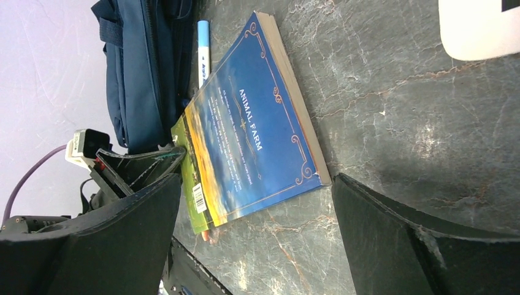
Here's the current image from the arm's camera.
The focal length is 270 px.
(1) whats the distance to the blue book located at column 251, row 135 from the gripper fingers
(A) 24 mm
(B) 43 mm
(C) 13 mm
(D) 78 mm
Solution: (D) 78 mm
